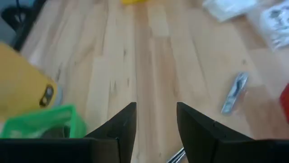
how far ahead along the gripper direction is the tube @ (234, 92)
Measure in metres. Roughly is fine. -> 0.11 metres
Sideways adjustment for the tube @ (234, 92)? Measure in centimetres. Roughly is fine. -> Right 13 centimetres
